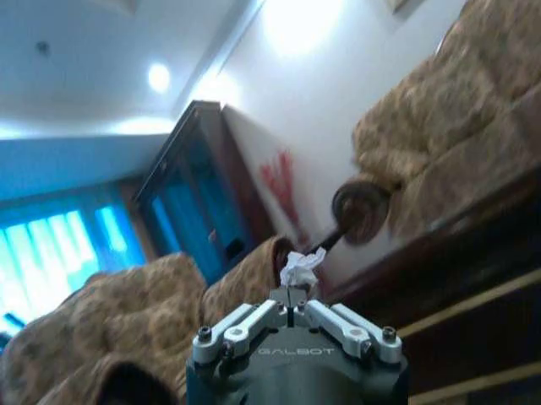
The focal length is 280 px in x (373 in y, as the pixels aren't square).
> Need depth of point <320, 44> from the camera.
About 255.7 centimeters
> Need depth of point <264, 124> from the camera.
About 299.6 centimeters
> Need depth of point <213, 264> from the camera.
About 318.2 centimeters
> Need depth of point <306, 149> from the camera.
About 276.1 centimeters
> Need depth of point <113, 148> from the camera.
About 307.0 centimeters
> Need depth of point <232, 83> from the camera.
About 314.9 centimeters
